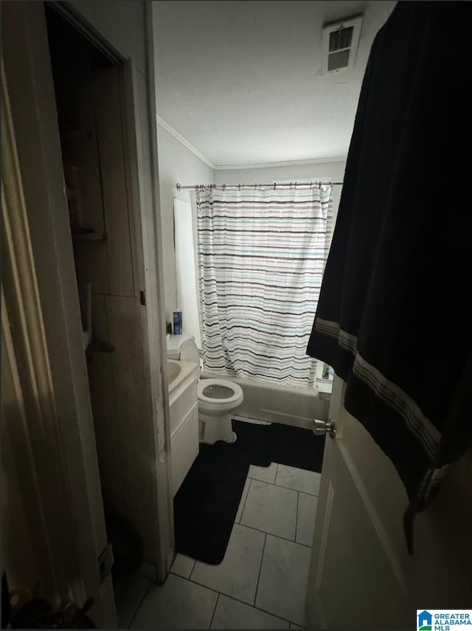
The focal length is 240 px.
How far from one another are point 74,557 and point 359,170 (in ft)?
3.60

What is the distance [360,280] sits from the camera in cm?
53

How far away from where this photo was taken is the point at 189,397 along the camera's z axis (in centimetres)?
158

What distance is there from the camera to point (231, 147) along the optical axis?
5.92ft

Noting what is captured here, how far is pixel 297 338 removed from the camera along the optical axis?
2047mm

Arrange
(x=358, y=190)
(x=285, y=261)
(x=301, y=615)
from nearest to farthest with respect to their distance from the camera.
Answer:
(x=358, y=190) < (x=301, y=615) < (x=285, y=261)

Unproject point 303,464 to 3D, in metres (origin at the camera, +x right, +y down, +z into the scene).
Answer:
(0.51, 1.13, 1.82)

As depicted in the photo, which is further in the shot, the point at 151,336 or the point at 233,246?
the point at 233,246

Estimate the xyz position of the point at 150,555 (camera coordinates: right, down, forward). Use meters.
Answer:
(-0.40, 1.12, 1.12)

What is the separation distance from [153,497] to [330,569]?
0.72 metres

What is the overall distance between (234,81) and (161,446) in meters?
1.27

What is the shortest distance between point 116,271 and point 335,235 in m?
0.73

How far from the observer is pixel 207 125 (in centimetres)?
139

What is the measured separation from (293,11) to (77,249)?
0.91m

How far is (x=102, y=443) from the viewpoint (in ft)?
3.52

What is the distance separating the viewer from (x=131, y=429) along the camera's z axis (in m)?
0.99

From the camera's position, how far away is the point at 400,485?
0.46 meters

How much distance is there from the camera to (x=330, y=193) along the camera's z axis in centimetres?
176

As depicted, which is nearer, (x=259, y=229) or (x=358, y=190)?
(x=358, y=190)

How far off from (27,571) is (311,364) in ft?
6.41

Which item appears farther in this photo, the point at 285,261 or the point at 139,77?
the point at 285,261

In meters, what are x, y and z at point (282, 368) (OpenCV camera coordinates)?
(0.42, 0.48, 2.16)

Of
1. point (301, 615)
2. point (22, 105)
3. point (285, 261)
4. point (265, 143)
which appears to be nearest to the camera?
point (22, 105)
